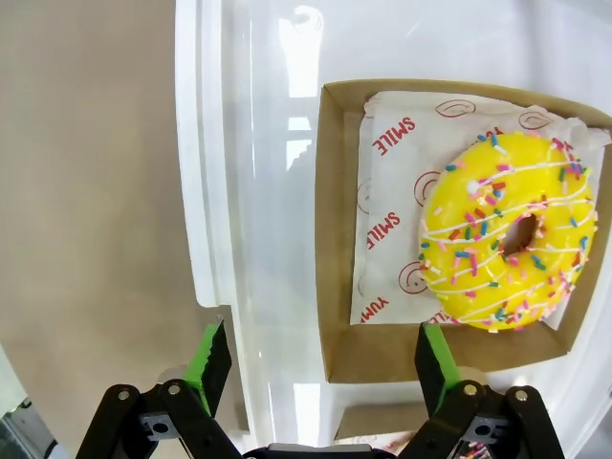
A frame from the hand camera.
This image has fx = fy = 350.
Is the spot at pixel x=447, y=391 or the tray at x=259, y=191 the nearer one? The spot at pixel x=447, y=391
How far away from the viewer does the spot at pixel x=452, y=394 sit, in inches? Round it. 4 in
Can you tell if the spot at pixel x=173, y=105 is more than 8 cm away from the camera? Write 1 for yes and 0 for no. 1
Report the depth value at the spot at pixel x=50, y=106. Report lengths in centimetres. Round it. 15 cm
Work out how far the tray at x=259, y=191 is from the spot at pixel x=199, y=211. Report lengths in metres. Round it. 0.03 m
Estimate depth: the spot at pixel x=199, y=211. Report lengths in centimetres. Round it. 14 cm
